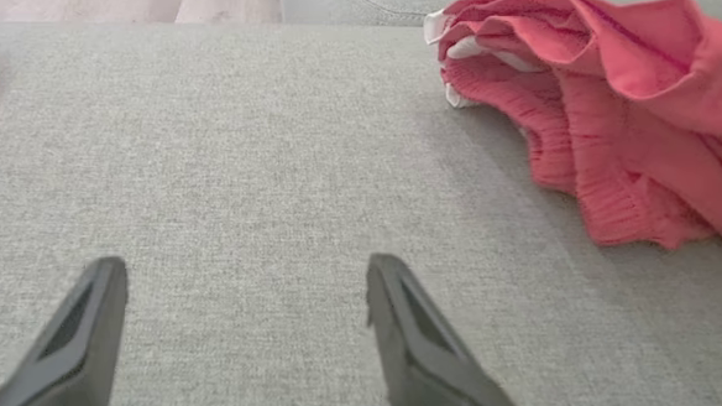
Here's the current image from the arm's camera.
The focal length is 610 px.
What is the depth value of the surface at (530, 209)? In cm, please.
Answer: From where the picture was taken, the surface at (530, 209) is about 24.4 cm away.
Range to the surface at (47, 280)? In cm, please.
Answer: Relative to the camera, the surface at (47, 280) sits at a depth of 18.2 cm.
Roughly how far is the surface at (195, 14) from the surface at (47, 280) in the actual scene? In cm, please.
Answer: The surface at (195, 14) and the surface at (47, 280) are 150.9 cm apart.
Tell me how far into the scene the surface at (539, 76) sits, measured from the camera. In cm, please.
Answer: The range from the camera to the surface at (539, 76) is 26.5 cm.
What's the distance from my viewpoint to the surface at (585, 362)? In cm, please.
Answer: The surface at (585, 362) lies at roughly 19.1 cm from the camera.
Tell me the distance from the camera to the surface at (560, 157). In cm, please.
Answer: Looking through the camera, the surface at (560, 157) is about 23.5 cm away.
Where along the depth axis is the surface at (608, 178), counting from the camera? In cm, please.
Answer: From the lens, the surface at (608, 178) is about 22.0 cm away.
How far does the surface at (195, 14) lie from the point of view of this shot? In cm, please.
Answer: The z-distance from the camera to the surface at (195, 14) is 155.8 cm.
